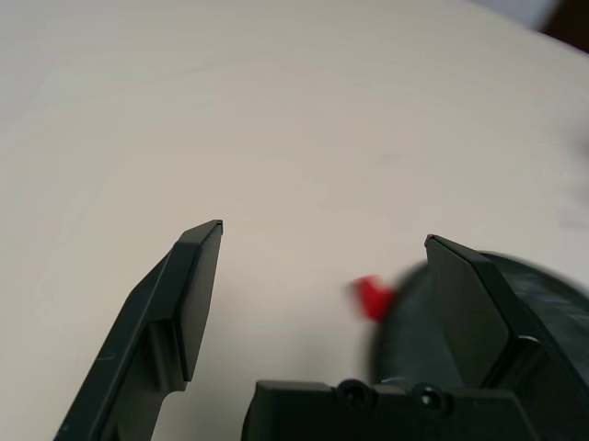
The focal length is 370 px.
depth at the surface at (196,220): 24 cm
direct distance the surface at (147,307)–the surface at (196,220): 16 cm
camera-to-surface at (567,381) distance: 7 cm
shallower of the surface at (450,310) and the surface at (147,307): the surface at (147,307)
the surface at (112,376) depth: 6 cm
depth to the surface at (177,366): 8 cm
depth to the surface at (564,396): 7 cm
